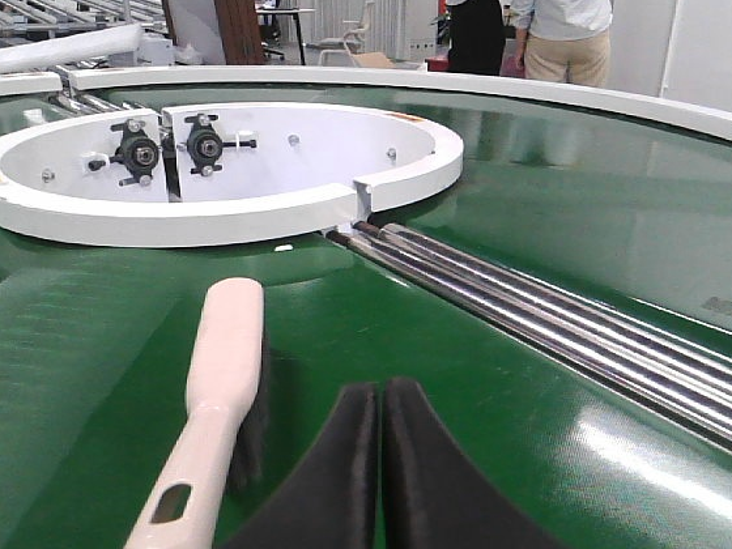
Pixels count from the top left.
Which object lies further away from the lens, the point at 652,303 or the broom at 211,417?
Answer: The point at 652,303.
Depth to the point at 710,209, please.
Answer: 30.0 inches.
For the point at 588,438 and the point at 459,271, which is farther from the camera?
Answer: The point at 459,271.
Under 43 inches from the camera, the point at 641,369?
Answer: Yes.
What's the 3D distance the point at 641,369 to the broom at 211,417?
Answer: 11.9 inches.
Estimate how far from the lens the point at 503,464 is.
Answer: 14.1 inches.
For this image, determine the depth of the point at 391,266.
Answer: 23.9 inches.
